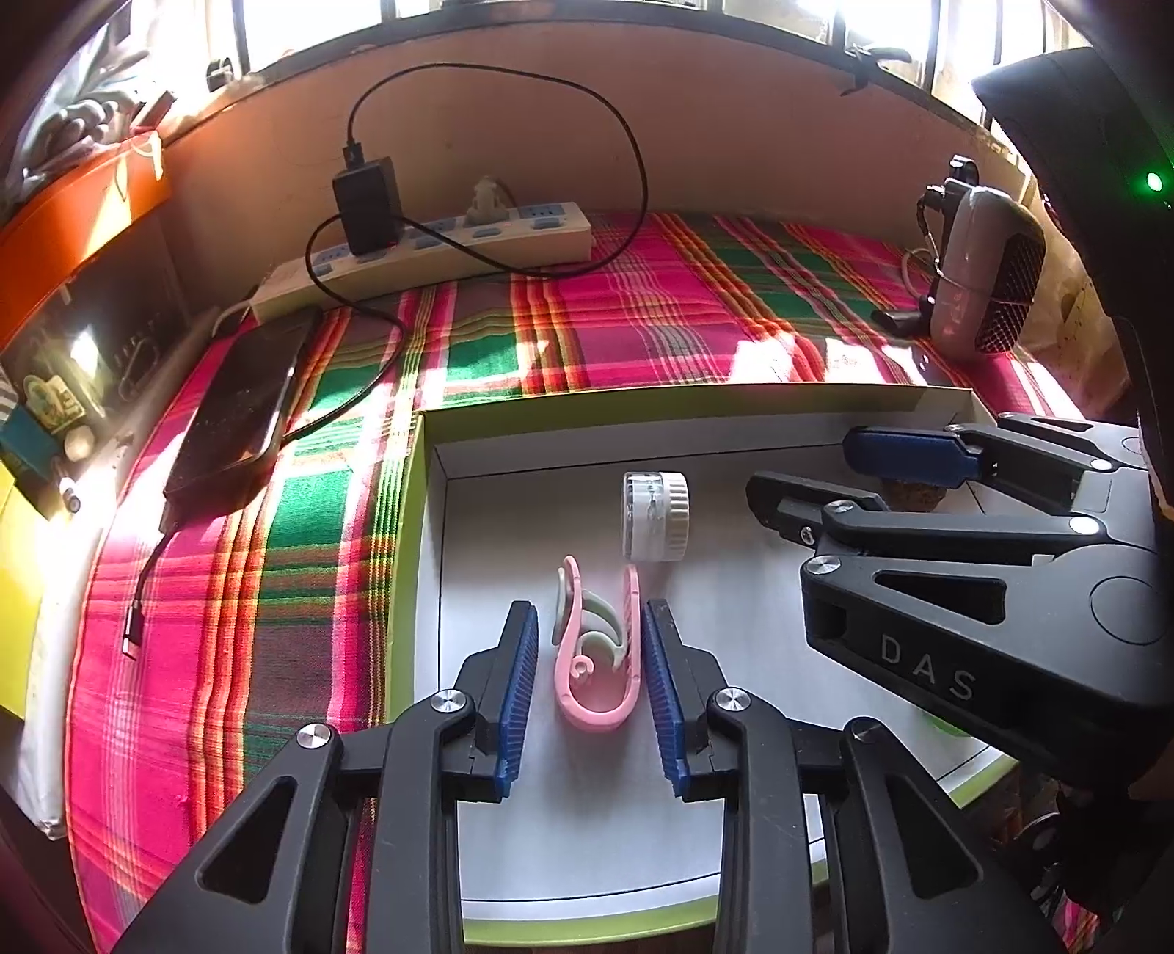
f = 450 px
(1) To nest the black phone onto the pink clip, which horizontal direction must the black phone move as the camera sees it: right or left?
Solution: right
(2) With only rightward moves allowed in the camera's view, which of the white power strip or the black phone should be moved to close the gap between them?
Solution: the black phone
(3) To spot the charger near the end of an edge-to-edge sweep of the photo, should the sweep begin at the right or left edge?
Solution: right
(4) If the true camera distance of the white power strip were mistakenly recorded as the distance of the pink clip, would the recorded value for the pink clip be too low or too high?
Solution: too high
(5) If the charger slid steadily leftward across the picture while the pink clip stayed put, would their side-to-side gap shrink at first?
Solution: no
